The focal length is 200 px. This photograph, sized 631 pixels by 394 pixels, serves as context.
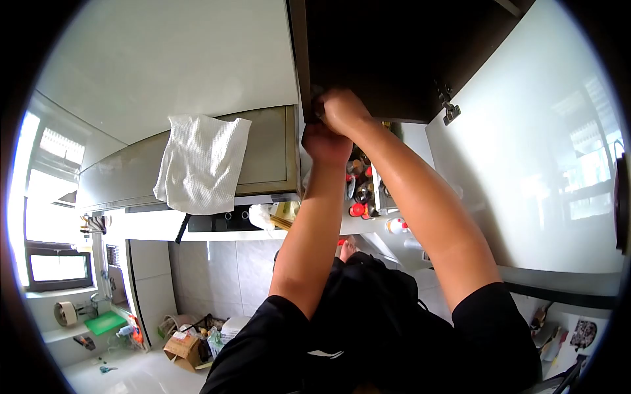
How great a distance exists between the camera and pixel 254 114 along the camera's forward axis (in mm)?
321

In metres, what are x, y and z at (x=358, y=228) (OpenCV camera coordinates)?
(0.199, 0.136, 1.092)

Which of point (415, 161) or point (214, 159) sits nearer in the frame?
point (415, 161)

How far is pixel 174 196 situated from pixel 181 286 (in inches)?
74.58

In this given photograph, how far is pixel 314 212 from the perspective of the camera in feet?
1.207

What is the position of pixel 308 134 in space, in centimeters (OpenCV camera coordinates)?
(-2.9, -14.9, 41.3)

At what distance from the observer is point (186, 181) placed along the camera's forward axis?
29.6 cm

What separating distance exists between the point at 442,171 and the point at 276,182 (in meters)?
0.353

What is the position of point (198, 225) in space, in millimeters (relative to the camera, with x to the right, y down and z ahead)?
(-764, 133, 1078)

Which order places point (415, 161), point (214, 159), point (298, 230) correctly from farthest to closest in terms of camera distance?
point (298, 230) > point (214, 159) > point (415, 161)

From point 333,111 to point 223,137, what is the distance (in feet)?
0.639

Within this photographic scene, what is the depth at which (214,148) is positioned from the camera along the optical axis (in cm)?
30.7

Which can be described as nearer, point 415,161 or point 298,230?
point 415,161

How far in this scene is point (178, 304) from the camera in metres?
1.427

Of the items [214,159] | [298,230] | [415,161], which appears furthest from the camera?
[298,230]

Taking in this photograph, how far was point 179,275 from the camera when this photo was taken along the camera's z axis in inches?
61.60

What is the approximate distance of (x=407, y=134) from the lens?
2.101 feet

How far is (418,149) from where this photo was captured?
630 mm

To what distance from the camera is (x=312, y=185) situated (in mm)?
385

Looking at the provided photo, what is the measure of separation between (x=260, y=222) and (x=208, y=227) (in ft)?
1.482

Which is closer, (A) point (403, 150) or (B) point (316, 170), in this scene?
(A) point (403, 150)

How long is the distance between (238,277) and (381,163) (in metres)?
1.787

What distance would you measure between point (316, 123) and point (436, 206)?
0.308 meters
